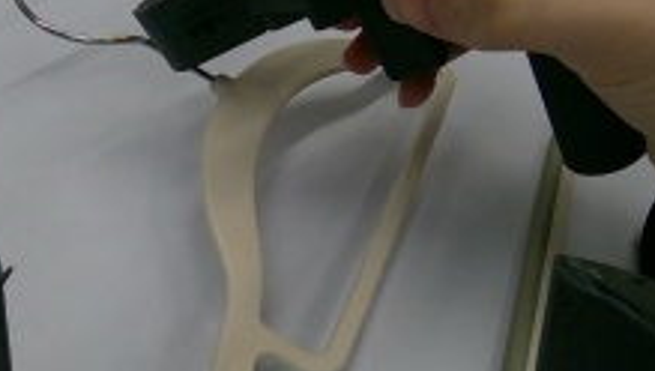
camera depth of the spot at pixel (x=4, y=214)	19.1 centimeters
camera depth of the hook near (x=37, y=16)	26.1 centimeters
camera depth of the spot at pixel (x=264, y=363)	18.0 centimeters
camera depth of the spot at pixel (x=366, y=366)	18.9 centimeters
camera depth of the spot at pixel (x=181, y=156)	22.7 centimeters
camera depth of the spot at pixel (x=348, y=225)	22.4 centimeters
